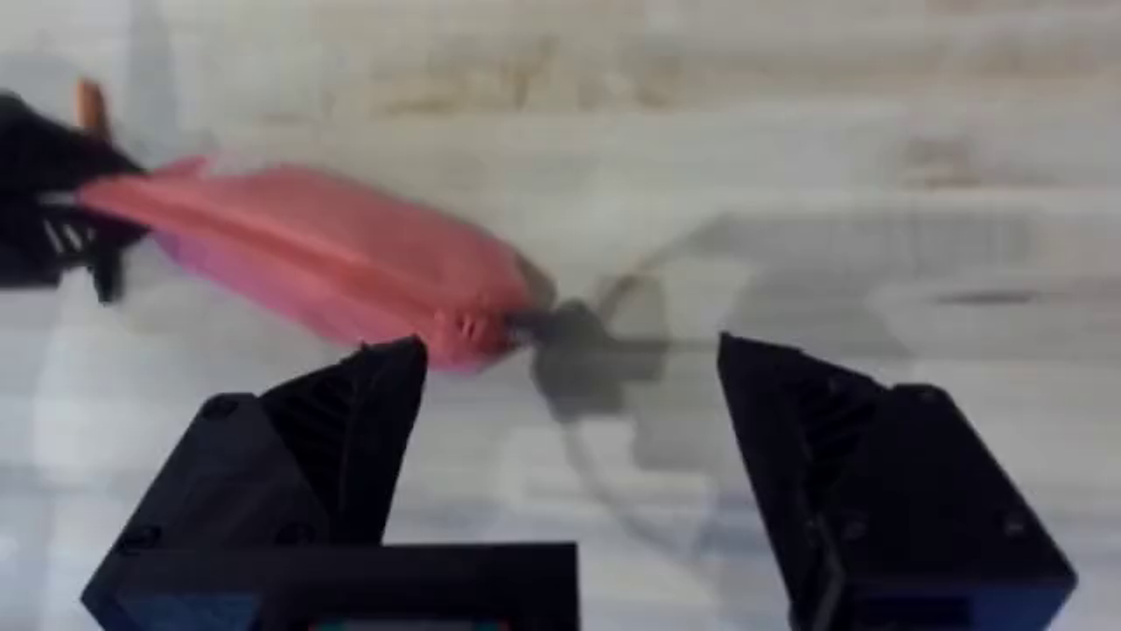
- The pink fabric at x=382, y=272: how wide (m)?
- About 0.08 meters across.
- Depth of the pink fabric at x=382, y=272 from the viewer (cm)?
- It's roughly 29 centimeters from the lens.
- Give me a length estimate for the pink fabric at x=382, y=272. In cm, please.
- It comes to about 20 centimeters.
